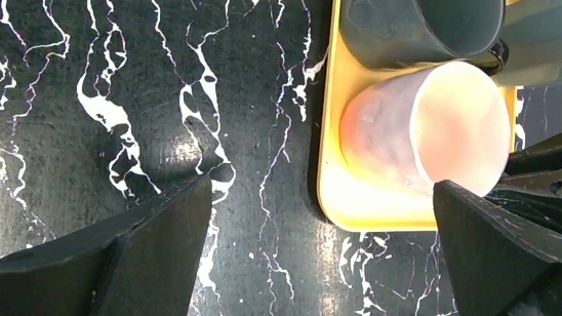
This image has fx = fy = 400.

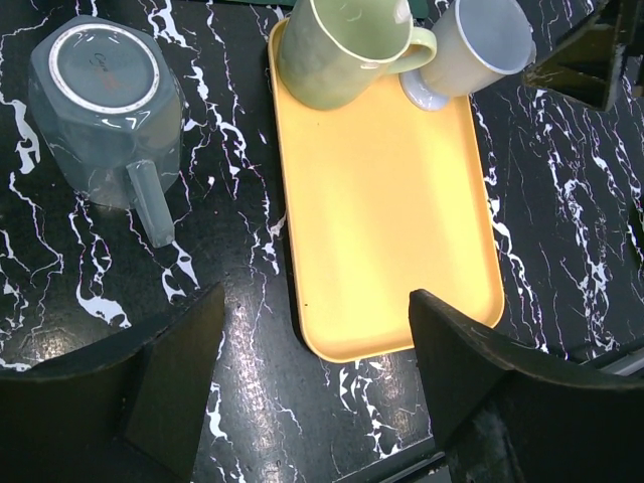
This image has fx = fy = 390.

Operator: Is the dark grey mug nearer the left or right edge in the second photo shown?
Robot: left
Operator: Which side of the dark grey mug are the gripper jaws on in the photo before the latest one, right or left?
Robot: left
